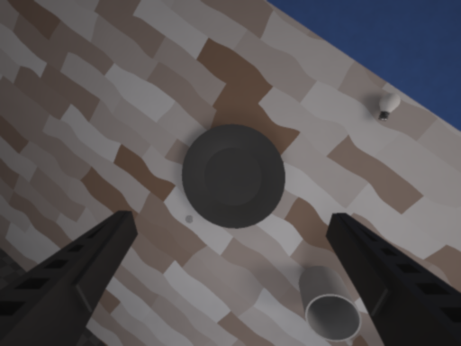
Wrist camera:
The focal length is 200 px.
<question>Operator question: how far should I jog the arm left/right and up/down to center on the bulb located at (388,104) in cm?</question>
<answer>right by 26.0, up by 2.3</answer>
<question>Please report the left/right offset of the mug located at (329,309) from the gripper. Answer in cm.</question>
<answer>right by 19.8</answer>
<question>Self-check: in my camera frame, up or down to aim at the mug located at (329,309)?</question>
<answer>down</answer>
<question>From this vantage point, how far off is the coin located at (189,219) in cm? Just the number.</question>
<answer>45.1</answer>
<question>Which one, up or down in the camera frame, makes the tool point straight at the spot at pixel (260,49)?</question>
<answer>up</answer>
